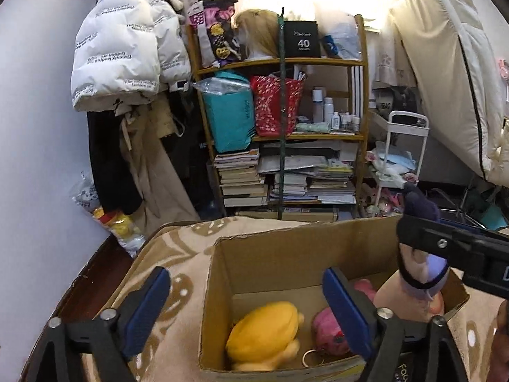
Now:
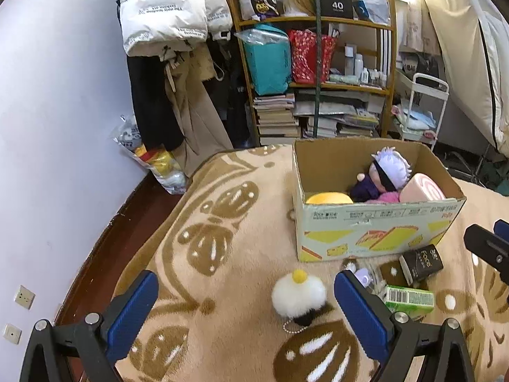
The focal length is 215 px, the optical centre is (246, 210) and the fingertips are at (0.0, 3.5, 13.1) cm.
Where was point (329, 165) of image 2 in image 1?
[275, 262]
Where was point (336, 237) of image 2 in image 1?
out of view
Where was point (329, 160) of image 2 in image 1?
[275, 256]
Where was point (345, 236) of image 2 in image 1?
out of view
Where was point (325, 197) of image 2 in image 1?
[257, 325]
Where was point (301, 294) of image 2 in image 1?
out of view
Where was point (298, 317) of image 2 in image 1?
out of view
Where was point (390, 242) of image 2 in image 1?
[353, 371]
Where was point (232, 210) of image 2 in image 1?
[162, 311]
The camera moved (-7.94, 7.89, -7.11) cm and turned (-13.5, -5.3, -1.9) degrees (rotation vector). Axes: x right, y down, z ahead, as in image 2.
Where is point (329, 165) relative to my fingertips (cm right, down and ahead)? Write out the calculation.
Same point in image 1: (275, 262)
Lens distortion: too large to triangulate
Estimated depth ~ 32.3 cm
Right of the camera ~ 13.4 cm
Down from the camera ~ -7.4 cm
Offset = (right, down, depth) - fingertips = (13.4, -7.4, 32.3) - (0.0, 3.5, 13.1) = (13.4, -10.9, 19.2) cm
Would closing now pinch that exact spot? no
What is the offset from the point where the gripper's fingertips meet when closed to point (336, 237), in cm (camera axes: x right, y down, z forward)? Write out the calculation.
Same point in image 1: out of view, so can't triangulate
Estimated depth ~ 23.5 cm
Right of the camera ~ 10.6 cm
Down from the camera ~ 3.2 cm
Offset = (right, down, depth) - fingertips = (10.6, 3.2, 23.5) - (0.0, 3.5, 13.1) = (10.6, -0.3, 10.4) cm
Would closing now pinch that exact spot? no
